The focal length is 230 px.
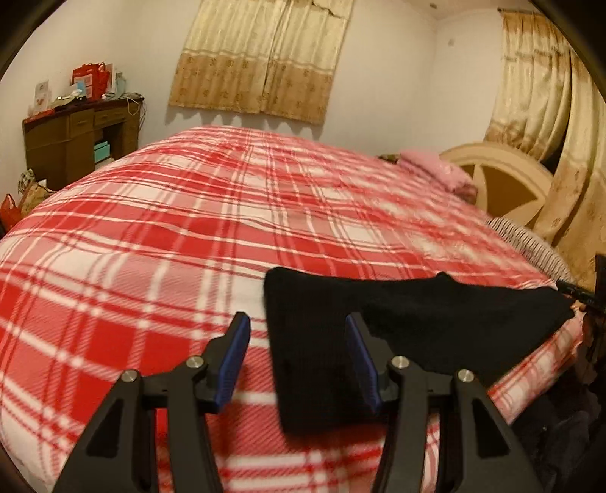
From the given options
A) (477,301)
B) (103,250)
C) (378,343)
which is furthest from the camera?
(477,301)

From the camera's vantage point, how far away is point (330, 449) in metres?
0.10

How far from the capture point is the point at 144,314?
123mm

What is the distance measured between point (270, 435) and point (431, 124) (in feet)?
8.03

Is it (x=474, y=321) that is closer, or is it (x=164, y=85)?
(x=474, y=321)

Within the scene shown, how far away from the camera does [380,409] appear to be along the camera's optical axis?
6.3 centimetres

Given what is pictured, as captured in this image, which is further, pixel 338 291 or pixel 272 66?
pixel 272 66

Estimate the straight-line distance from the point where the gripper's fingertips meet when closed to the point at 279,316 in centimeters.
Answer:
2.9

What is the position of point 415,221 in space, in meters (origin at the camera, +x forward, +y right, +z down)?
(0.479, 0.276, -0.086)

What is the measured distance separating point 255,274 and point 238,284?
0.072ft

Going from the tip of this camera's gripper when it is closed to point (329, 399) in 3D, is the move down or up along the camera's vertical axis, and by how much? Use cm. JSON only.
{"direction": "down", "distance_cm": 4.6}

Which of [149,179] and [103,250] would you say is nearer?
[103,250]

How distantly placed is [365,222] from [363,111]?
2115 mm

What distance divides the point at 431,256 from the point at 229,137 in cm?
80.9

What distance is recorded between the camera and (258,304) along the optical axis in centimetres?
16.9

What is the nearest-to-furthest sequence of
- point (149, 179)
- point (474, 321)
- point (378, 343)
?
point (378, 343) → point (474, 321) → point (149, 179)

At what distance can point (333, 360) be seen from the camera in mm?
136

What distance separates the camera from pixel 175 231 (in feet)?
0.67

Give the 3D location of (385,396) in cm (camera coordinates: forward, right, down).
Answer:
(6.4, 3.0, 4.6)

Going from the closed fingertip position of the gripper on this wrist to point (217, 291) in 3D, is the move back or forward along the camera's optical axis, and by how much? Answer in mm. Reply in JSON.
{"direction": "forward", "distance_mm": 34}

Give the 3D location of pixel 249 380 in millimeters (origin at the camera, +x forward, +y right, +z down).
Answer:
(119, -26, 70)

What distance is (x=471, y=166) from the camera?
1243 millimetres

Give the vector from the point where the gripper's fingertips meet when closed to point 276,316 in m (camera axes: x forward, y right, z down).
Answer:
(0.026, -0.013, 0.005)

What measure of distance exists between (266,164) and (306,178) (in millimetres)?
108

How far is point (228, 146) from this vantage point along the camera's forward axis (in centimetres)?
58.1

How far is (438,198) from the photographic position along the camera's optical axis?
0.85 m

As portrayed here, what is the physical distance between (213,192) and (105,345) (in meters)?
0.26
